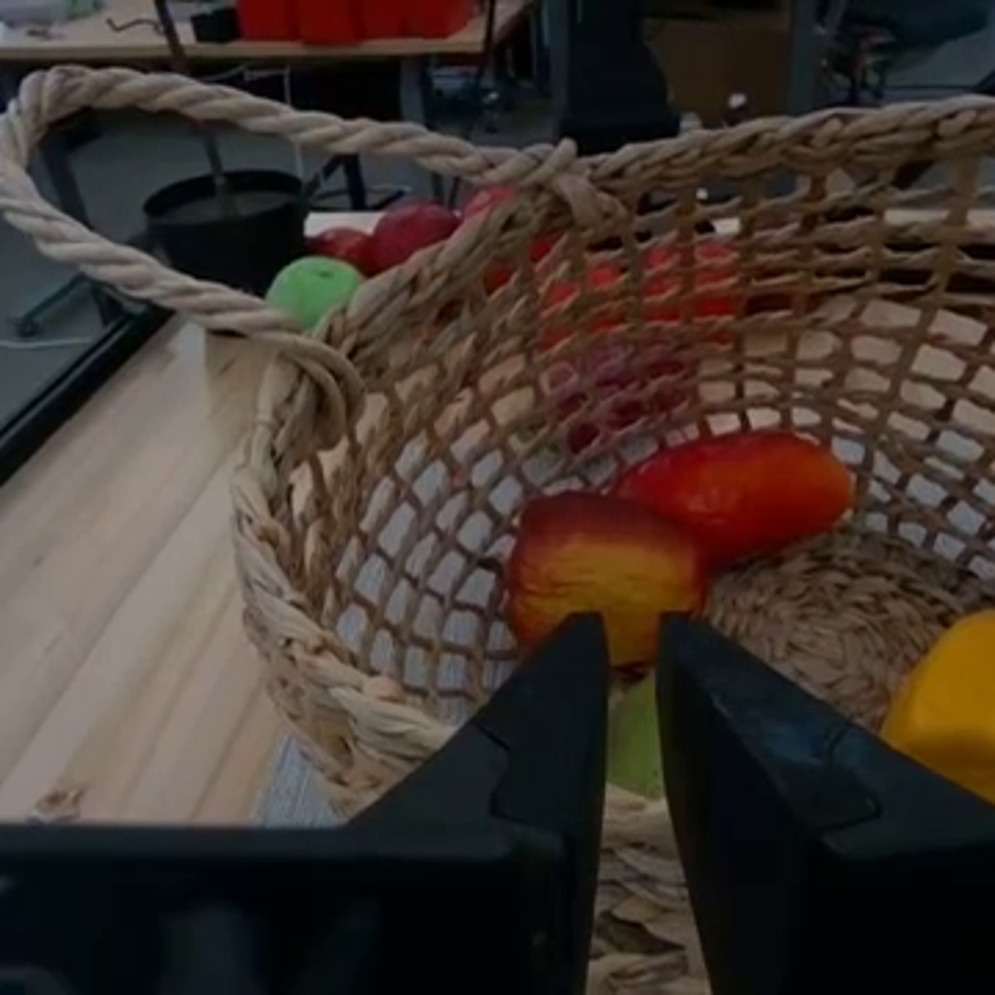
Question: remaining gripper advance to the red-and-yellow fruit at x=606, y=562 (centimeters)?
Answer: 18.0 cm.

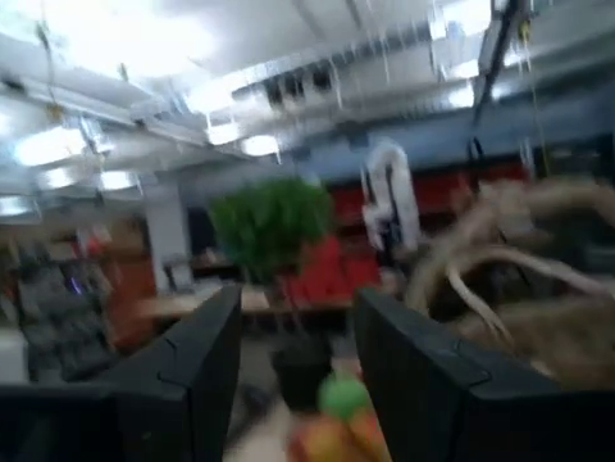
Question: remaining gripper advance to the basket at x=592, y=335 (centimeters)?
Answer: 23.8 cm.

